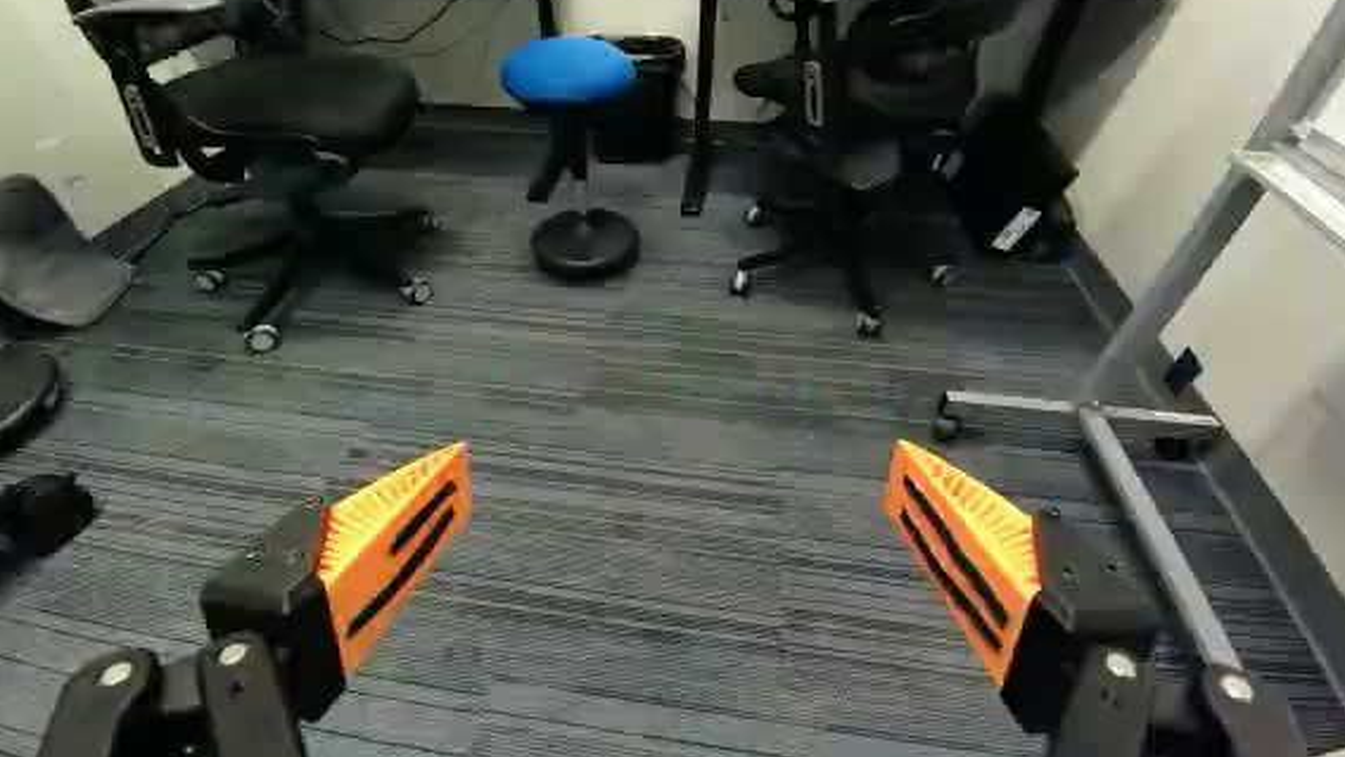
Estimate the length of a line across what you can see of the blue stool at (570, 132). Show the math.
Physical size ≈ 62.0 cm
Edges: (568, 36), (575, 281)
Apparent size = √((575 - 568)² + (281 - 36)²) = 245 px
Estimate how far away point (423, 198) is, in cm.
200.6
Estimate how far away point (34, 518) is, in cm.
96.5
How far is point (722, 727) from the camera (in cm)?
84.1
